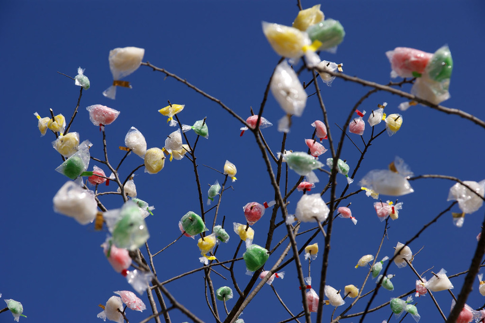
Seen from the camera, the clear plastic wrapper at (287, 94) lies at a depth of 36.1 in.
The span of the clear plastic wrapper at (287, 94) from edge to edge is 2.4 in.
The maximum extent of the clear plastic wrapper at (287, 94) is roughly 5.1 in.
